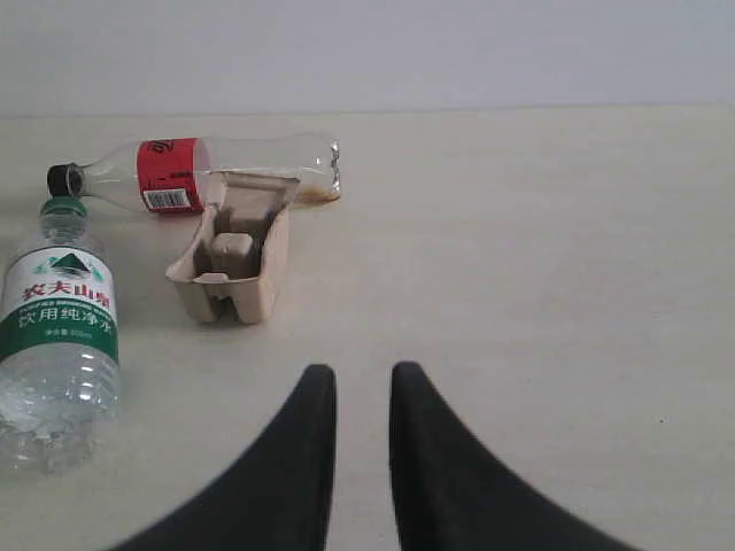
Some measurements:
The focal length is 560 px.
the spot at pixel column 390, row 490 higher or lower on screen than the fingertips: lower
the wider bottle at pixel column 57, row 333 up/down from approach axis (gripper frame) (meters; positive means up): -0.074
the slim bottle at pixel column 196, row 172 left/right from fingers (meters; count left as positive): +0.134
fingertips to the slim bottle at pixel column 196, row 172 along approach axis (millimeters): 360
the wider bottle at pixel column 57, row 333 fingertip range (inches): 9.6
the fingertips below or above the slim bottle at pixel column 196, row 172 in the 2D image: below
